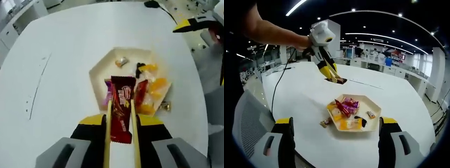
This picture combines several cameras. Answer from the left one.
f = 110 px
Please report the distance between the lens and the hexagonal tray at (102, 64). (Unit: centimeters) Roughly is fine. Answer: 30 cm
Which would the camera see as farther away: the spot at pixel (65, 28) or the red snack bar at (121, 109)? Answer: The spot at pixel (65, 28)
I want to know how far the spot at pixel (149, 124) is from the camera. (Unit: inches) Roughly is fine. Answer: 3 in
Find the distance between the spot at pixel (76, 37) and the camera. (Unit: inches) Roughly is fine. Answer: 16 in
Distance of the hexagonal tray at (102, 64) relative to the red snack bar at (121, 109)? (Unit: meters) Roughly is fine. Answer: 0.19 m
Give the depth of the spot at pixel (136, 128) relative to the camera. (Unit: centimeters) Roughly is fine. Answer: 9 cm
